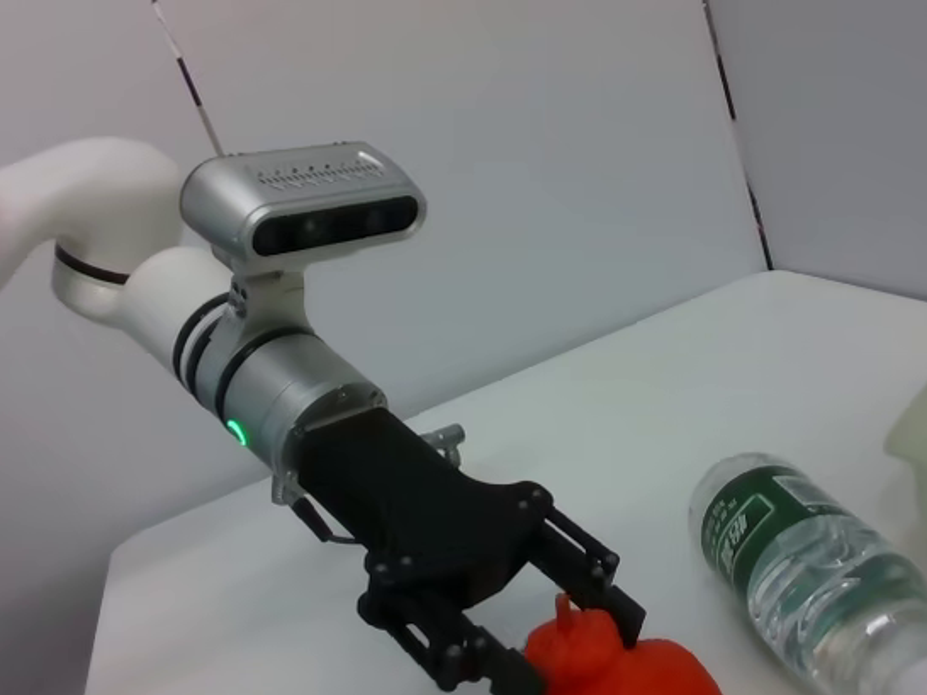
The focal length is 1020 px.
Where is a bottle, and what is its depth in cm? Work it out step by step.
Location: (842, 607)
Endpoints: (791, 669), (904, 556)
Span in pixels = √((904 − 791)² + (669 − 556)²) = 160 px
True span ≈ 5.7 cm
Depth = focal length × true span / span in pixels = 1020 × 5.7 / 160 = 36.3 cm
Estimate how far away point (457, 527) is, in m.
0.374
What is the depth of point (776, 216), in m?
0.871
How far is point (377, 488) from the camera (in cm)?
38.5
